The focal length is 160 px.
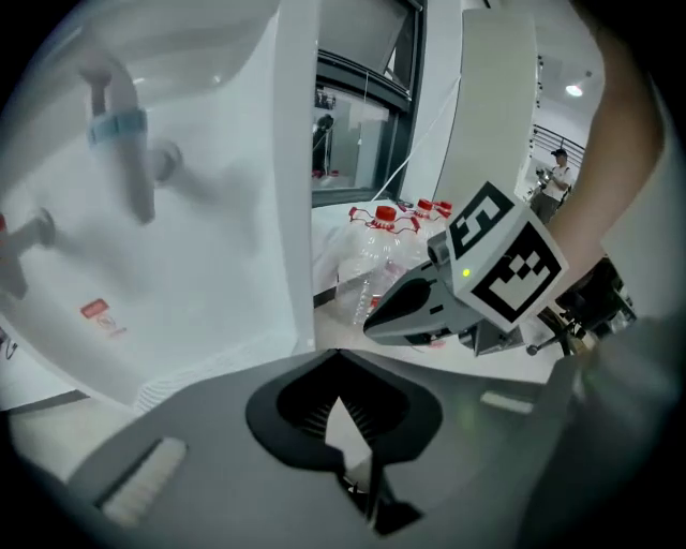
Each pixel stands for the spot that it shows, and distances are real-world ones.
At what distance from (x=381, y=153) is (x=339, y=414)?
4.944ft

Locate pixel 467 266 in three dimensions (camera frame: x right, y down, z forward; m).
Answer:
(0.076, -0.004, 0.082)

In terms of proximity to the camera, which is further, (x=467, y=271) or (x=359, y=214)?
(x=359, y=214)

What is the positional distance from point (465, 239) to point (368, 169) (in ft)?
4.272

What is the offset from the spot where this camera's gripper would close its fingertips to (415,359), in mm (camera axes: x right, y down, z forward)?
(313, 319, 494)

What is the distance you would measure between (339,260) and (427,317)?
54.0 centimetres

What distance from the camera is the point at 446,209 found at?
0.749m

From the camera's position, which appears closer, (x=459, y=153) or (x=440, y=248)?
(x=440, y=248)

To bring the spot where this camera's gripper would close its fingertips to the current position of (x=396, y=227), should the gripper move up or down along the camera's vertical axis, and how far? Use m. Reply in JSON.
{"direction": "up", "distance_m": 0.199}

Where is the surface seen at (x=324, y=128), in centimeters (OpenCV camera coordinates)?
(-9.8, -92.0, 82.8)

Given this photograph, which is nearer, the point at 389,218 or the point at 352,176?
the point at 389,218

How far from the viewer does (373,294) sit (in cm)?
57.5

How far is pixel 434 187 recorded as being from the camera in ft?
2.820

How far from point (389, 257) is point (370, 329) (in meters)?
0.391

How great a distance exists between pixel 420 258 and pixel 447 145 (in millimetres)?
781

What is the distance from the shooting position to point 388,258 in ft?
1.743

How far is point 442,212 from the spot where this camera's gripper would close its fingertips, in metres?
0.886

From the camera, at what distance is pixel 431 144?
75.2 cm

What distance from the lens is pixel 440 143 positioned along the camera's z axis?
71.1cm

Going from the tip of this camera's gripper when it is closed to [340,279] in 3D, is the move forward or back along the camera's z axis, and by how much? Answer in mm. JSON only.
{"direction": "forward", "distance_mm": 517}

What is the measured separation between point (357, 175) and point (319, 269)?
3.006 ft

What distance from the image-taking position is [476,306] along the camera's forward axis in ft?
0.268

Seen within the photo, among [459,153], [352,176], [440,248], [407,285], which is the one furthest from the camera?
[352,176]

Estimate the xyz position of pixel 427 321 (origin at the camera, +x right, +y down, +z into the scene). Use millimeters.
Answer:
(74, 41, 125)

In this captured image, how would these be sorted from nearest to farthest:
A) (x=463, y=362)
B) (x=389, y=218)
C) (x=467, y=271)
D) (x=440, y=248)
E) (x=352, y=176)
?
1. (x=467, y=271)
2. (x=440, y=248)
3. (x=389, y=218)
4. (x=463, y=362)
5. (x=352, y=176)

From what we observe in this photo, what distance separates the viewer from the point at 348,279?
24.05 inches

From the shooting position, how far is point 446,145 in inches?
27.19
